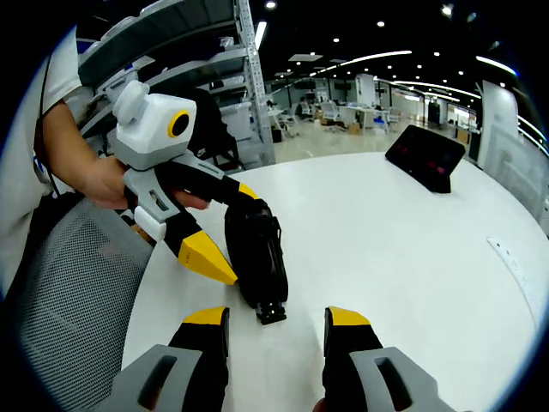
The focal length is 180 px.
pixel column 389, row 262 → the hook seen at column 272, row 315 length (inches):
5.9
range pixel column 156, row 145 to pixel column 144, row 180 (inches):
1.2
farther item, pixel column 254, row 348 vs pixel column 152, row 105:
pixel column 254, row 348
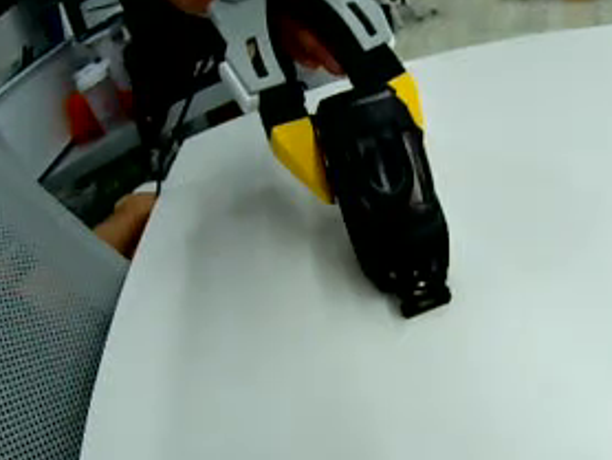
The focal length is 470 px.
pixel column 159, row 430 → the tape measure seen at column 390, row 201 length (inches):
6.2
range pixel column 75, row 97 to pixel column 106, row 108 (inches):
6.1
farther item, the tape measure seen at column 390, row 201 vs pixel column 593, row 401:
tape measure seen at column 390, row 201
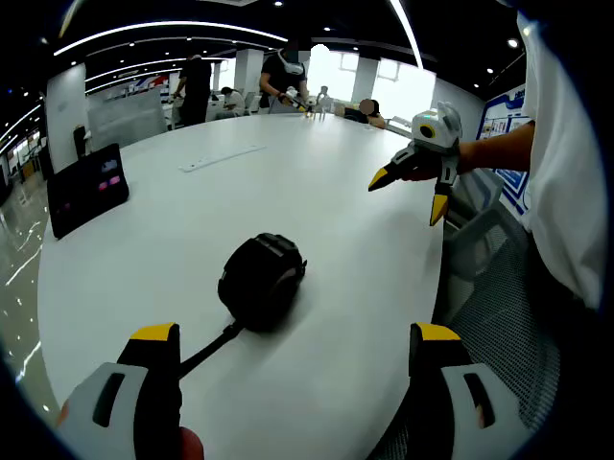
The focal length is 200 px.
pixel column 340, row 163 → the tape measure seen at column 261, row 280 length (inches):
22.2
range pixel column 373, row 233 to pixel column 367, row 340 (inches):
8.1
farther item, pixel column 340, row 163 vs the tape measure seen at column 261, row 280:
pixel column 340, row 163
